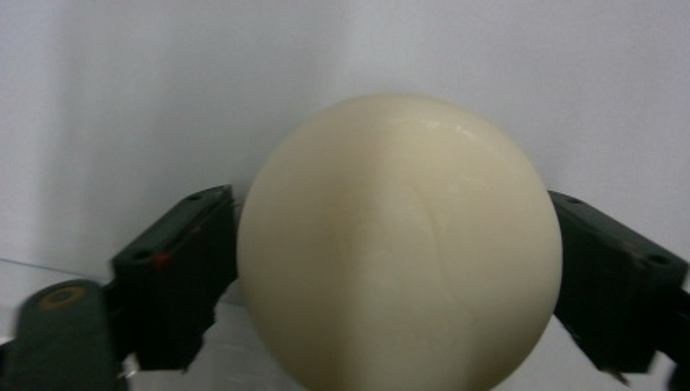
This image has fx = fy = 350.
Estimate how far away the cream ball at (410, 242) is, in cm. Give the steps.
Real size ≈ 5.9 cm
Edges: (240, 242), (558, 242)
Apparent size = 558 − 240 = 318 px
Depth = focal length × real size ÷ apparent size = 350 × 5.9 ÷ 318 = 6.5 cm
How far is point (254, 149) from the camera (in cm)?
10.1
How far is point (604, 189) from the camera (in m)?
0.102
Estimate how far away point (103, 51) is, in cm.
9.8
